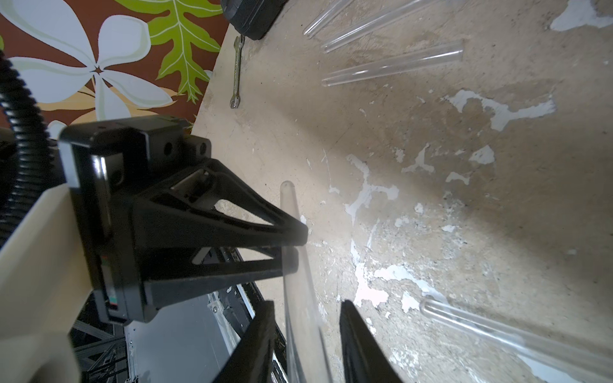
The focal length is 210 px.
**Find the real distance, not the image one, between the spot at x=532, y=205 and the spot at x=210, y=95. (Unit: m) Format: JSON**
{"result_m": 0.577}

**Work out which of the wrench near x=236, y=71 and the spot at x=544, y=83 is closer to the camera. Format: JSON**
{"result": "spot at x=544, y=83"}

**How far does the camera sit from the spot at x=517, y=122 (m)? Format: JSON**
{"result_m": 0.157}

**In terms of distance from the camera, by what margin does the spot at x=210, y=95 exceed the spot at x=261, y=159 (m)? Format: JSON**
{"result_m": 0.162}

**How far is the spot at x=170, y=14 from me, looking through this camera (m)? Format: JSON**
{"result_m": 0.472}

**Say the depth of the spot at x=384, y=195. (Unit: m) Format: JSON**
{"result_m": 0.214}

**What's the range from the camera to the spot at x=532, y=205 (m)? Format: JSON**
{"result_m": 0.147}

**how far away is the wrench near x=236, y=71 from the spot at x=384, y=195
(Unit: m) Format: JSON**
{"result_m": 0.388}

